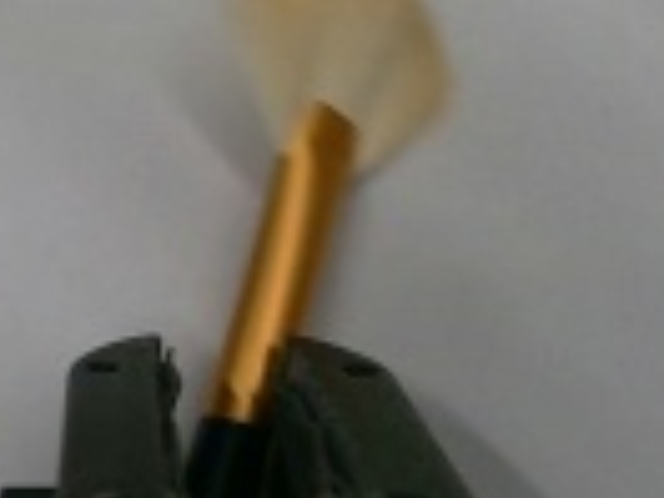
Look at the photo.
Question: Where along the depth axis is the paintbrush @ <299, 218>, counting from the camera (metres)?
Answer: 0.121 m

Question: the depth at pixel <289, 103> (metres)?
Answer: 0.128 m

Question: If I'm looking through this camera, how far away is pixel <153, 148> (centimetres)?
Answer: 12.4 cm

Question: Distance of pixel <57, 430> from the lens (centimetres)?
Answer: 11.1 cm

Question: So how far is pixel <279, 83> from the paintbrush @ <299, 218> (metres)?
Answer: 0.018 m

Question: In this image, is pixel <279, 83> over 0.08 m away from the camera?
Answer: yes

